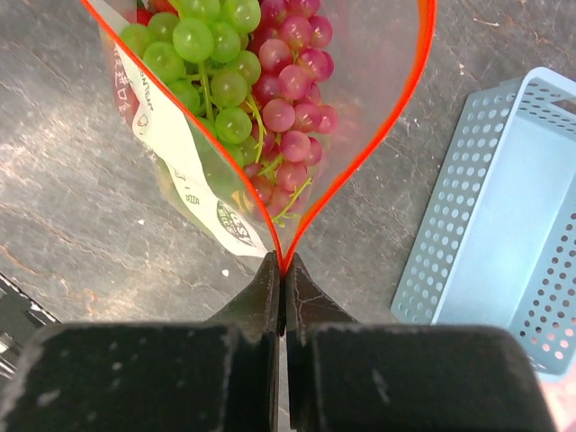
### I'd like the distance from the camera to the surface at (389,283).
16.4 inches

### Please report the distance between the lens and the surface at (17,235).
12.4 inches

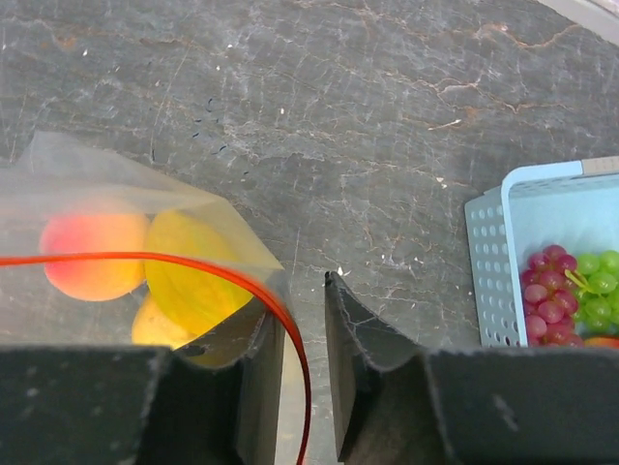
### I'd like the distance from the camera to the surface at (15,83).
13.5 inches

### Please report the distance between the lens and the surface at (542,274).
13.0 inches

